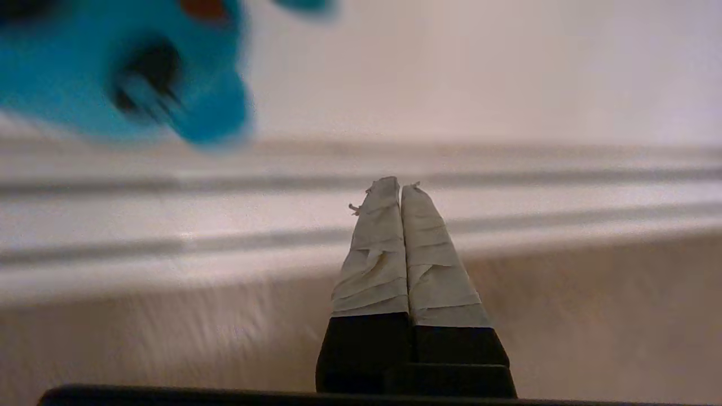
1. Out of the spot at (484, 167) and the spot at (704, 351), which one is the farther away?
The spot at (704, 351).
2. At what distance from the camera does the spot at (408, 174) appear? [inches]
10.7 inches.
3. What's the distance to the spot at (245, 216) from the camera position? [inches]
9.5 inches.
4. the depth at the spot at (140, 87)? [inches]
7.6 inches.
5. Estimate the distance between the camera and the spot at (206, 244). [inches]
9.4 inches.
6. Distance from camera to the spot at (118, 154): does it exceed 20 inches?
No.
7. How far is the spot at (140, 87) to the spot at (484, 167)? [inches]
9.5 inches.
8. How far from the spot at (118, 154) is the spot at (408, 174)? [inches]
7.3 inches.
